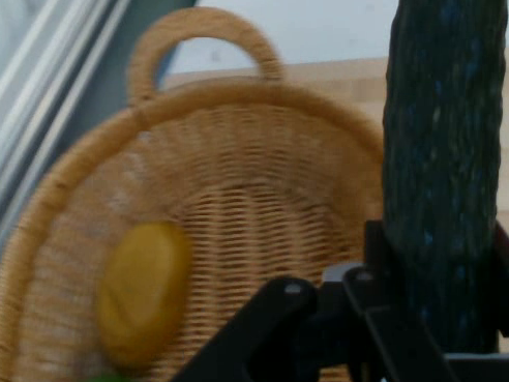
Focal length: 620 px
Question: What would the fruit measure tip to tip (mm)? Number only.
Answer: 88

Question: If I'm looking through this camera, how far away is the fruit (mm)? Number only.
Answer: 374

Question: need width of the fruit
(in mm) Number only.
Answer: 54

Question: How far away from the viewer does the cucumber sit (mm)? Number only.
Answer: 150

